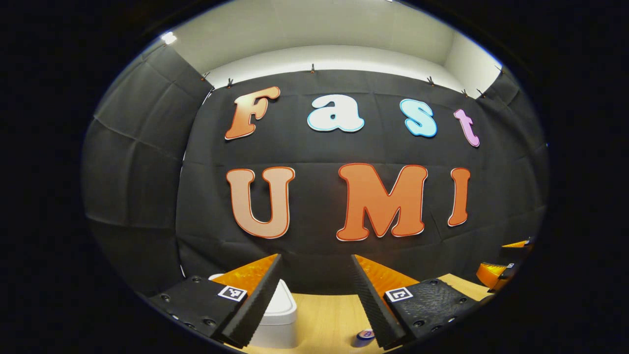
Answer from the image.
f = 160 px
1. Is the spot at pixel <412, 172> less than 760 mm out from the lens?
Yes.
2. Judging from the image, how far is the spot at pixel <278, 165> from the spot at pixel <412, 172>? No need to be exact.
Straight line: 560 mm.
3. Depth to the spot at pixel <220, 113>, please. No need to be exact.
Roughly 789 mm from the viewpoint.
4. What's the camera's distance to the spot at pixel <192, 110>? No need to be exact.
Around 698 mm.
